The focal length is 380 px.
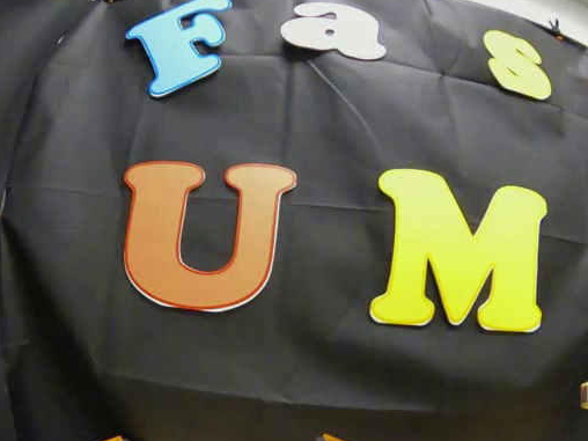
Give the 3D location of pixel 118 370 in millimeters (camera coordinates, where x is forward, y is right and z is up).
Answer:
(554, -312, -298)

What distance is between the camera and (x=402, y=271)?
593mm

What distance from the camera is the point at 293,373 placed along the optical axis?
557 millimetres

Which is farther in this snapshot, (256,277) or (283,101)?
(283,101)

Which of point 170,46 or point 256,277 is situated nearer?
point 256,277

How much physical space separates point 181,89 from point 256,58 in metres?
0.18

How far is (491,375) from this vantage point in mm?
549

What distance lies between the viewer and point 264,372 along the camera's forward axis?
1.829 feet

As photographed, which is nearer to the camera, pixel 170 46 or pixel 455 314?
pixel 455 314

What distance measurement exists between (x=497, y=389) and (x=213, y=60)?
94.4 centimetres

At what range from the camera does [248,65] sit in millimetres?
742

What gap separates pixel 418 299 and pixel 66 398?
71.1 centimetres

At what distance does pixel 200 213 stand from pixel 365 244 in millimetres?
287

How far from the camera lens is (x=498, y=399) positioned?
54.1 cm

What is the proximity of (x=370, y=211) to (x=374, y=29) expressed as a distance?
20.70 inches

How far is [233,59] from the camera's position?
0.75 metres

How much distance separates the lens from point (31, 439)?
1.649ft

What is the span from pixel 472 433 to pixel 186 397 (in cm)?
55.0

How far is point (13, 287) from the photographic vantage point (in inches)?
22.31

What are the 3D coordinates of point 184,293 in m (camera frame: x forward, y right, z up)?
(0.592, -0.184, -0.137)

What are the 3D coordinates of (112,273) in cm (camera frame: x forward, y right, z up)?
(61.0, -32.8, -10.1)
